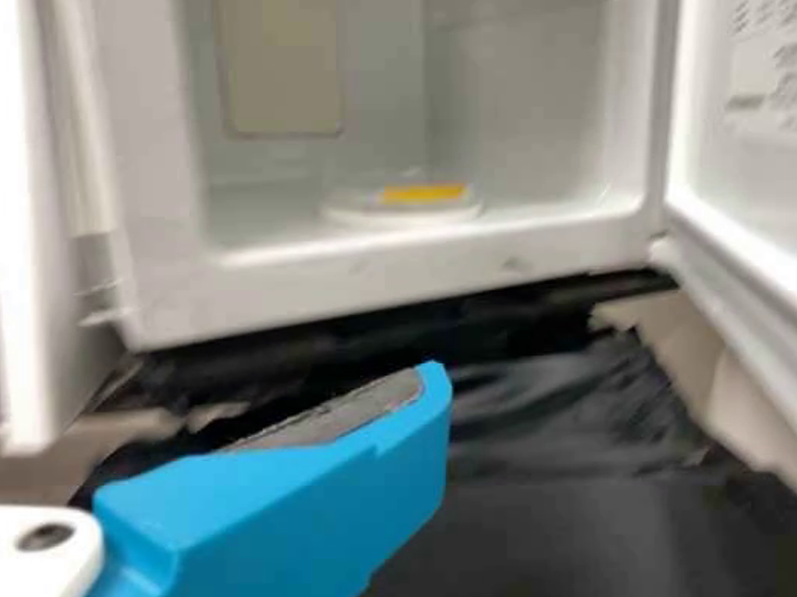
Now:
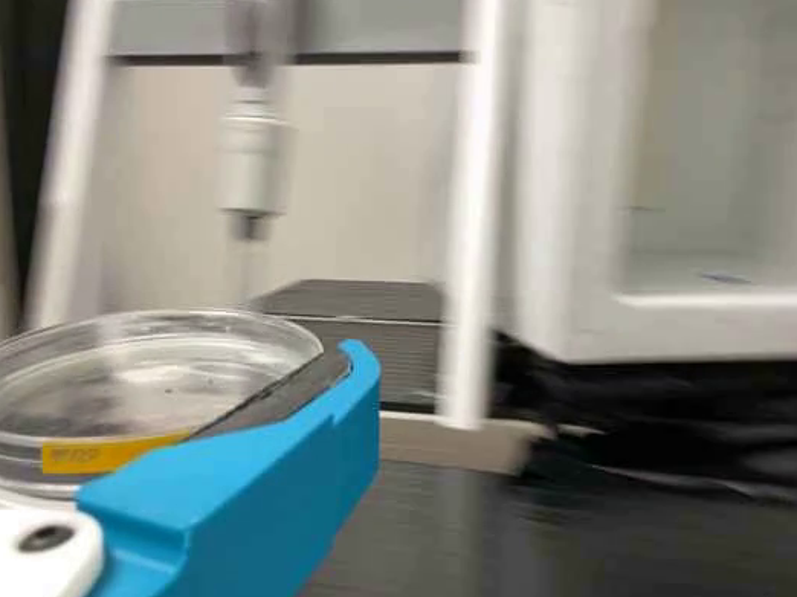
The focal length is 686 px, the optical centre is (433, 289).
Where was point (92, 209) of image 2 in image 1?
out of view
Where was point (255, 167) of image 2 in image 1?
out of view
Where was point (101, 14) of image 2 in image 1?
out of view
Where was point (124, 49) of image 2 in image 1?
out of view
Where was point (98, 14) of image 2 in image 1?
out of view
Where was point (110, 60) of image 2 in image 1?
out of view
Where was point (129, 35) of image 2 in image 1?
out of view
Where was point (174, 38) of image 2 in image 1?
out of view
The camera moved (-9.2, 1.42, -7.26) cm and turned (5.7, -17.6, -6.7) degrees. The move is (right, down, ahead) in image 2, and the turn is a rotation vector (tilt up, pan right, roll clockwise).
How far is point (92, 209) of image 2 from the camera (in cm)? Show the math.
Same point in image 1: out of view, so can't triangulate
Depth ≈ 45.9 cm
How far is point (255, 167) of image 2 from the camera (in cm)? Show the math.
Same point in image 1: out of view, so can't triangulate
Depth ≈ 38.8 cm
